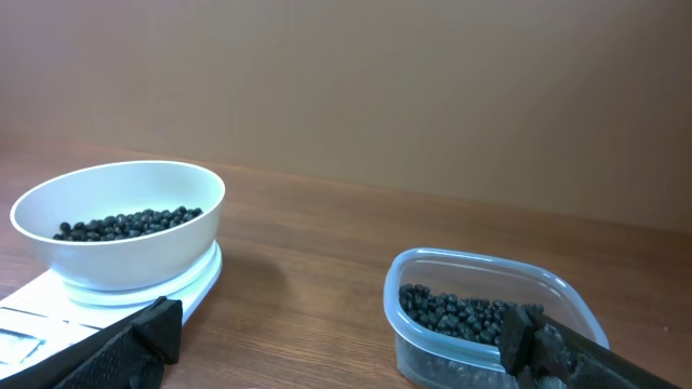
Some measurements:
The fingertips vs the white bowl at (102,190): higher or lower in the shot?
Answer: The fingertips are lower in the shot.
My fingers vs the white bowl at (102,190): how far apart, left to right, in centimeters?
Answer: It comes to 25.6 centimeters to the left.
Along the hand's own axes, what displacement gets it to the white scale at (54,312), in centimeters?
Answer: Go 24.1 centimeters to the left, 13.9 centimeters down and 14.8 centimeters forward.
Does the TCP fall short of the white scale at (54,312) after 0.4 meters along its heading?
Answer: no
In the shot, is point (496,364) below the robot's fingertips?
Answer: Yes.
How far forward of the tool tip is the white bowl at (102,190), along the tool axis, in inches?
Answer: 10.3 inches forward.
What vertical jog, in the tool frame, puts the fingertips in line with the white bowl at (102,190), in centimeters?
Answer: In the gripper's frame, the vertical correction needed to align with the white bowl at (102,190) is 7.9 centimeters down.
